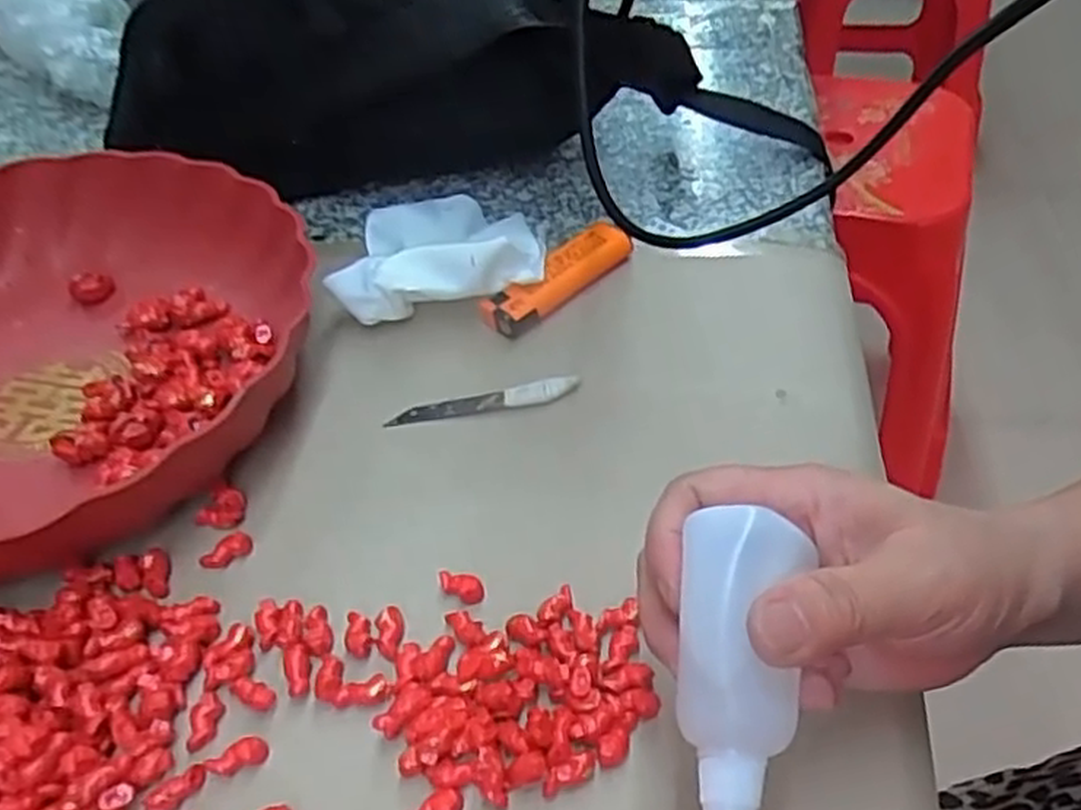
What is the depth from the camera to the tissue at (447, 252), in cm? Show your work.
Edges: (324, 283), (530, 228)
Real size parallel to the image plane ≈ 10.4 cm
Apparent size = √((530 − 324)² + (283 − 228)²) = 213 px
Focal length ≈ 880 px
Depth = focal length × real size ÷ apparent size = 880 × 10.4 ÷ 213 = 43.0 cm
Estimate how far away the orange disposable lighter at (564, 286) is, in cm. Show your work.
Edges: (491, 325), (623, 232)
Real size parallel to the image plane ≈ 7.7 cm
Apparent size = √((623 − 491)² + (325 − 232)²) = 161 px
Depth = focal length × real size ÷ apparent size = 880 × 7.7 ÷ 161 = 42.1 cm
